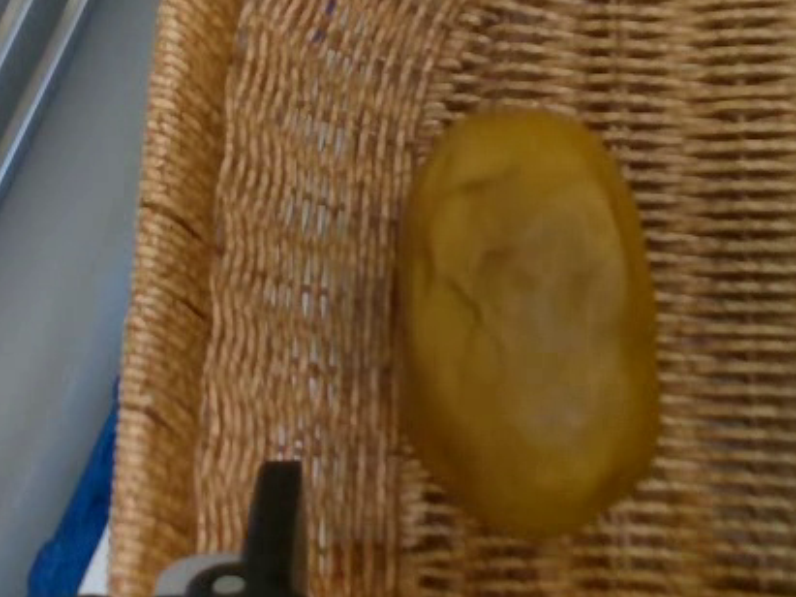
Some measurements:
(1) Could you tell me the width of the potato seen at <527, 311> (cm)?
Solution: Approx. 5.3 cm.
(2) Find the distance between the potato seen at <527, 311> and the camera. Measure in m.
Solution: Approx. 0.236 m.
